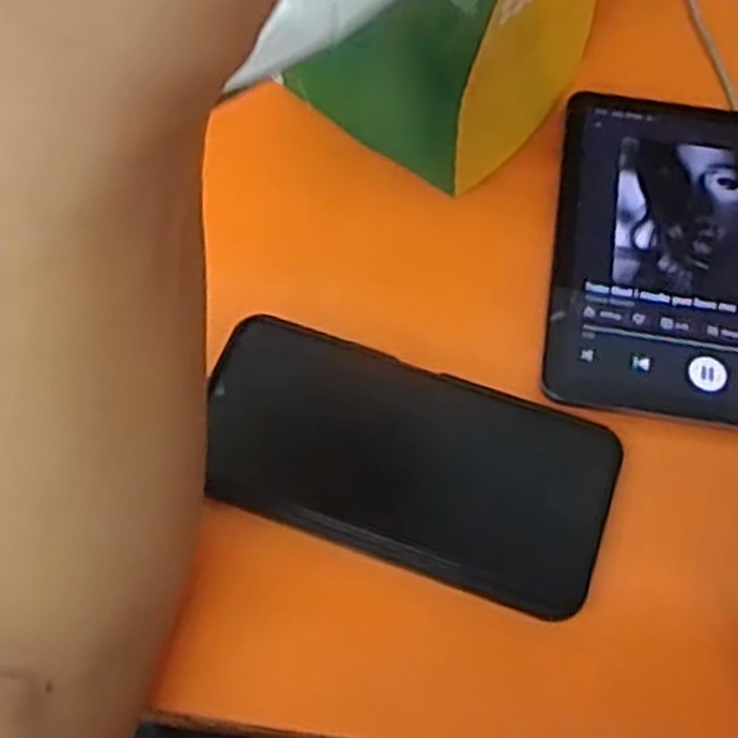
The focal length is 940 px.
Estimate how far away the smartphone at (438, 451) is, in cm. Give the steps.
Edge pixels: (207, 400), (604, 533)
True size across the view ≈ 16.7 cm
Size in pixels = √((604 − 207)² + (533 − 400)²) = 419 px
Distance = focal length × true size / size in pixels = 940 × 16.7 / 419 = 37.5 cm
